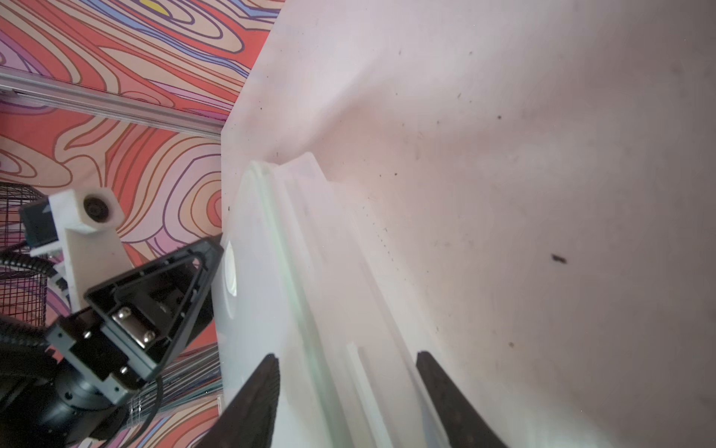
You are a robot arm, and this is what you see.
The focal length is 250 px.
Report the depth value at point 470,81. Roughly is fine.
5 in.
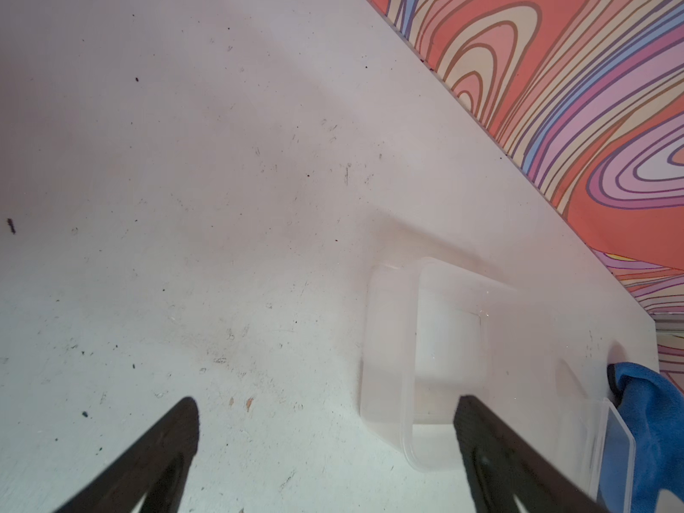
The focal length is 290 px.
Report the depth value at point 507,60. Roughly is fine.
15 in.
